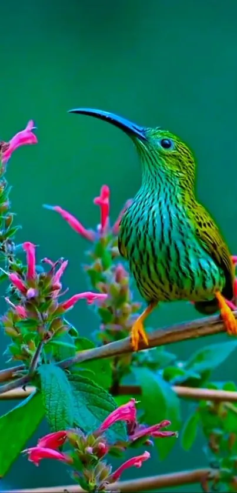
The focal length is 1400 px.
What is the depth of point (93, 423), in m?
0.588
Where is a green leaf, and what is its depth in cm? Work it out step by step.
Location: (159, 405)
Edge pixels: (147, 369), (169, 451)
Span in pixels = sqrt((169 - 147)^2 + (451 - 369)^2) = 85 px
Real span: about 4.2 cm
Distance = focal length * real span / span in pixels = 1400 * 4.2 / 85 = 69.2 cm
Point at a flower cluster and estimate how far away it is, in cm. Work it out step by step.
Location: (107, 271)
Edge pixels: (101, 187), (122, 338)
Span in pixels = sqrt((122 - 101)^2 + (338 - 187)^2) = 152 px
Real span: about 8.2 cm
Distance = focal length * real span / span in pixels = 1400 * 8.2 / 152 = 75.5 cm
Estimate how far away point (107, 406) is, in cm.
59.3
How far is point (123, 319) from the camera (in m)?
0.742
